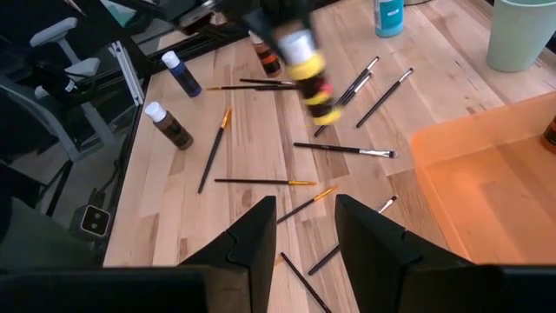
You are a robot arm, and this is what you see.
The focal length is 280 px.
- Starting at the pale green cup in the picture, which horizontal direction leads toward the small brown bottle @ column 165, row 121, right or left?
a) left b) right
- a
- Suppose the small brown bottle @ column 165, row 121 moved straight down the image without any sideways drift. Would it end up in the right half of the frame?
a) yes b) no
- b
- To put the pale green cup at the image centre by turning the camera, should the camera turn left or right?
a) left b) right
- b
